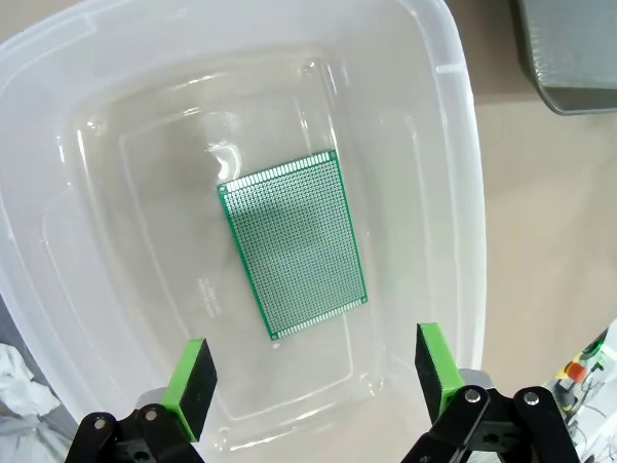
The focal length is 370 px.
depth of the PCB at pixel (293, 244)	25.4 cm
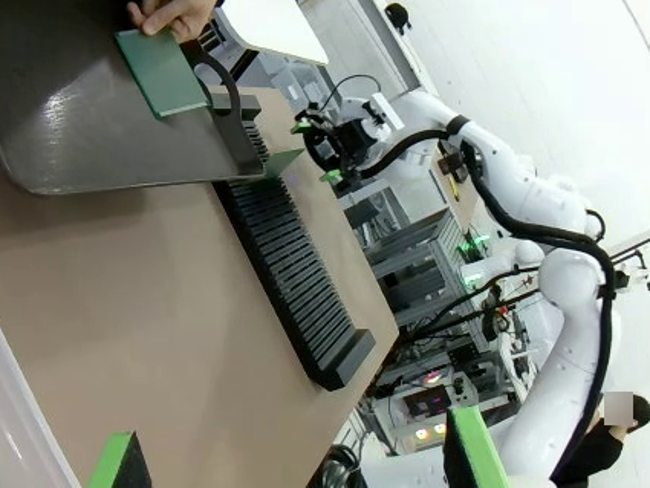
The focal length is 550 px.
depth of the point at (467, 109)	408.8 cm
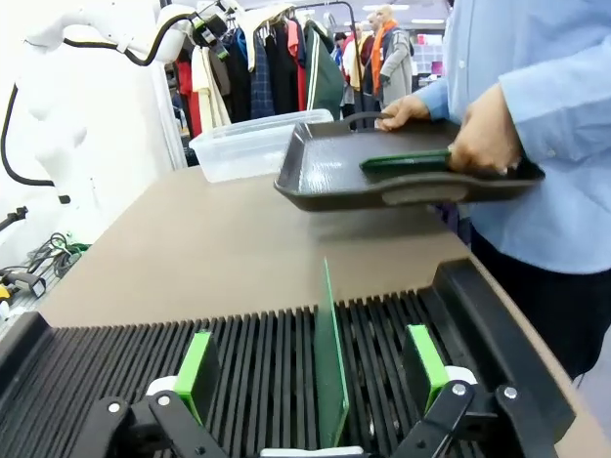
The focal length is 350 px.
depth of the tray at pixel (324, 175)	50.1 cm
